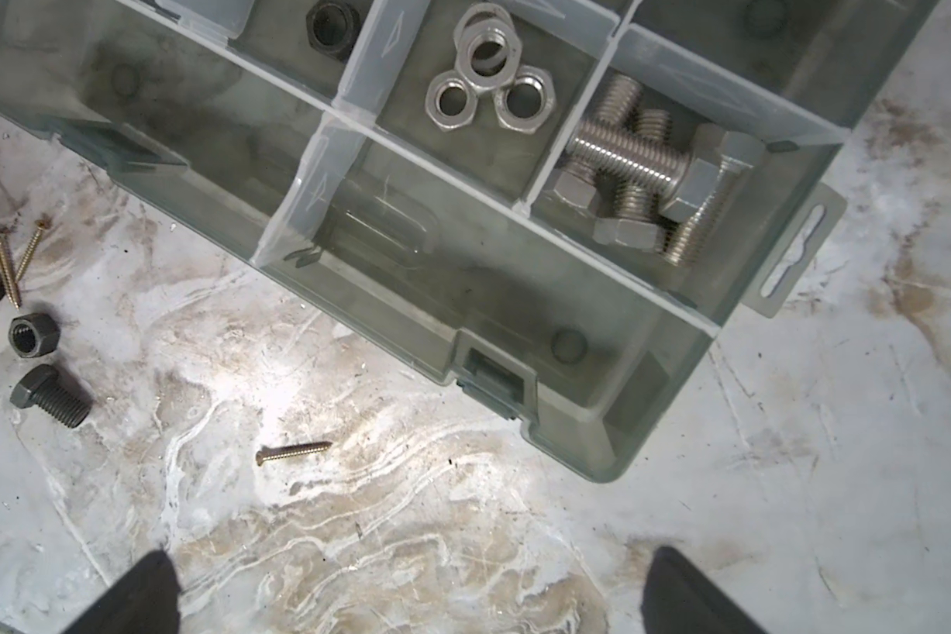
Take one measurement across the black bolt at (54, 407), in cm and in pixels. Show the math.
Physical span ≈ 3.5 cm
Edge pixels: (24, 377), (74, 427)
Span in pixels = √((74 - 24)² + (427 - 377)²) = 71 px
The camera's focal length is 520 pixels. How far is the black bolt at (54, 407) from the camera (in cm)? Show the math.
Distance = focal length · physical span / span in pixels = 520 · 3.5 / 71 = 25.6 cm
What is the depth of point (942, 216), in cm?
19.8
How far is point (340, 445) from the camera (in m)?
0.263
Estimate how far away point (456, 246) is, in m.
0.235
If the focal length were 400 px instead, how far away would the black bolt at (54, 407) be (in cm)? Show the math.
Distance = focal length · physical span / span in pixels = 400 · 3.5 / 71 = 19.7 cm
